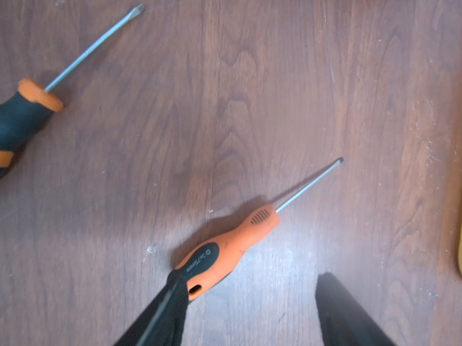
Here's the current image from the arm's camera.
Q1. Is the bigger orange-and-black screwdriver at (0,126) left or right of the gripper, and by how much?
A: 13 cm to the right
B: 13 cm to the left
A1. B

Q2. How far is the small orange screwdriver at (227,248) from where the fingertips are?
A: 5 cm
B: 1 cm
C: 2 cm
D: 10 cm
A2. A

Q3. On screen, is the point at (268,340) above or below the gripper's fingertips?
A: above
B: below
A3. B

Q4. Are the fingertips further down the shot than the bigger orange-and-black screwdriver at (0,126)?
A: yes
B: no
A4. A

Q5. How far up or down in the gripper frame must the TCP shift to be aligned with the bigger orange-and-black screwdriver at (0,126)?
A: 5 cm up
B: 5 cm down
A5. A

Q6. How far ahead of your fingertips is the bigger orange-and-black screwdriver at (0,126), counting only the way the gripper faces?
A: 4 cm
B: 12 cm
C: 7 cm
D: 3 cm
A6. A

